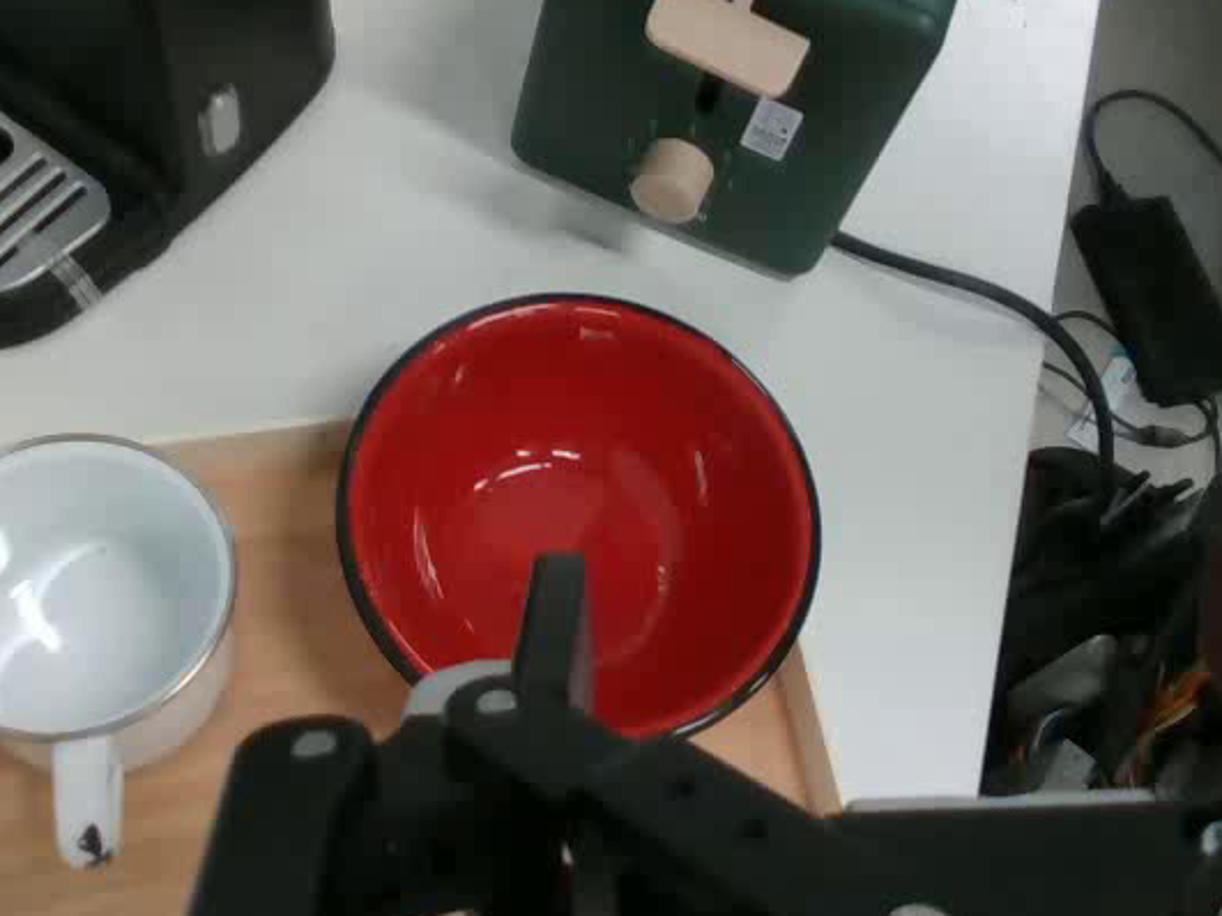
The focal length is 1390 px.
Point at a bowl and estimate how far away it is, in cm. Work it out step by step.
Position in the image: (578, 509)
Opposite edges: (348, 450), (816, 563)
Size in the image = √((816 − 348)² + (563 − 450)²) = 481 px
Physical size ≈ 15.8 cm
Depth = focal length × physical size / size in the image = 1390 × 15.8 / 481 = 45.7 cm
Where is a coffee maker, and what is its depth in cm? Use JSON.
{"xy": [127, 49], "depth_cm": 44.0}
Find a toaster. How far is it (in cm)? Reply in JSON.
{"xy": [726, 67], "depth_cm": 43.0}
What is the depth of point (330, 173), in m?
0.550
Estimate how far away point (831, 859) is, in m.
0.102
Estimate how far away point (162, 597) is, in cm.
41.2
